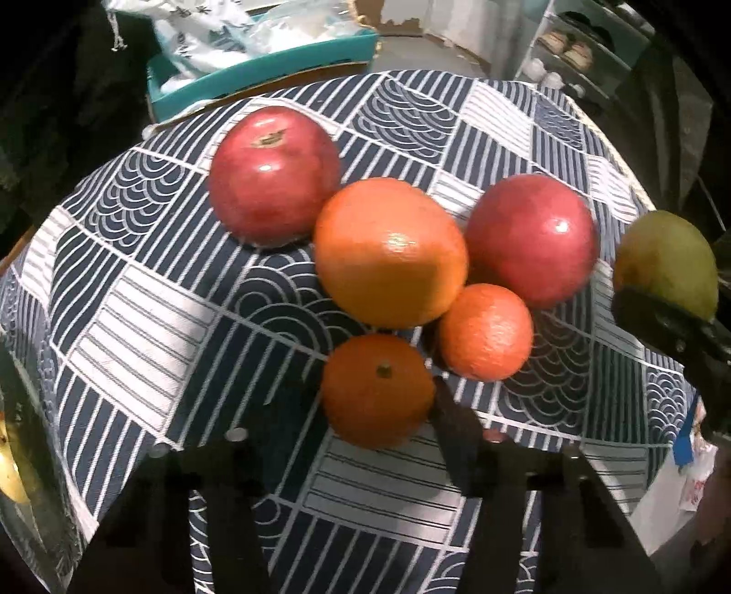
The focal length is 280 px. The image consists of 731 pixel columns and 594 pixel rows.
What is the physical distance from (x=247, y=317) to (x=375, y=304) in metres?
0.069

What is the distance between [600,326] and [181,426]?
27.1 cm

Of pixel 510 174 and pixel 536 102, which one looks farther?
pixel 536 102

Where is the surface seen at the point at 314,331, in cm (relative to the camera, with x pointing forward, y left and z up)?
(13.5, 2.4, -1.1)

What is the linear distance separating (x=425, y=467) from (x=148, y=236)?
0.201m

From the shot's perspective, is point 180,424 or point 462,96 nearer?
point 180,424

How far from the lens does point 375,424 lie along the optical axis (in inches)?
3.54

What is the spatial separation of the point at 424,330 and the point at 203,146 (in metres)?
0.184

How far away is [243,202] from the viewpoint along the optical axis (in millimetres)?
99

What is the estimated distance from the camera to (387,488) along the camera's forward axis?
4.39 inches

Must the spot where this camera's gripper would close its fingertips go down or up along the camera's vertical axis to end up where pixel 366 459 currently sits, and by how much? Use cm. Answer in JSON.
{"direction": "down", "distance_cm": 3.5}

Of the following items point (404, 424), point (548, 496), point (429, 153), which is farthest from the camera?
point (429, 153)

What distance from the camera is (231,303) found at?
131 mm

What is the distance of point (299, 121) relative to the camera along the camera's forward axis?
0.102 m

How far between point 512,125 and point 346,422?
11.24 inches

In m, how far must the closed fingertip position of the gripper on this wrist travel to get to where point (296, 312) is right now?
0.047

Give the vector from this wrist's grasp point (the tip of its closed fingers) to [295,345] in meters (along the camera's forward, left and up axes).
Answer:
(0.000, 0.032, 0.017)

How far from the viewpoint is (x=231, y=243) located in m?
0.140

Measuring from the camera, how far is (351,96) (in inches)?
6.54

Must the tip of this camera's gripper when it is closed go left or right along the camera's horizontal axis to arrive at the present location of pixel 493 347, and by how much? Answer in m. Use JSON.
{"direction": "right", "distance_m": 0.053}

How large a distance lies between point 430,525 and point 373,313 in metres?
0.107

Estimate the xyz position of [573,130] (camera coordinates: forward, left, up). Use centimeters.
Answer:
(21.1, -24.9, 21.1)

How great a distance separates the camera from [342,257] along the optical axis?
0.317 feet

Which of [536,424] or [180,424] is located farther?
[536,424]

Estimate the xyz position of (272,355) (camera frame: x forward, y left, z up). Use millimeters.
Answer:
(127, 43, -23)

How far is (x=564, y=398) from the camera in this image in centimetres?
13.2

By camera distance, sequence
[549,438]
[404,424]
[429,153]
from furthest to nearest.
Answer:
[429,153] → [549,438] → [404,424]
